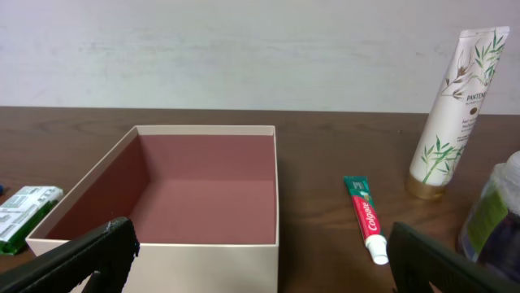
Input: Would the white lotion tube @ <452, 118> be cut away before the middle if you cropped the photo bit by bit from its right side?
(1) yes
(2) no
Output: 1
Input: Suppose a fan blew on the toothpaste tube @ <356, 182> from the side that faces the centre of the picture. Which way would it get pushed, left or right?
(1) right
(2) left
Output: 1
Input: If the white lotion tube @ <452, 118> stays put and the toothpaste tube @ <356, 182> is nudged sideways toward it, is the toothpaste tube @ <356, 182> nudged left or right?
(1) left
(2) right
Output: 2
